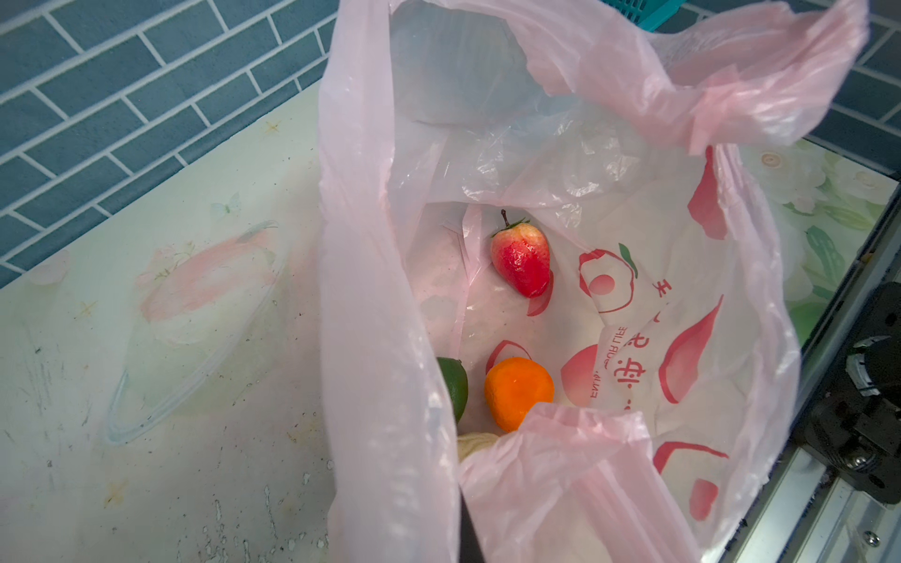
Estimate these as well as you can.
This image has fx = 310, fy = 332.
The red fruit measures 7.3 cm across.
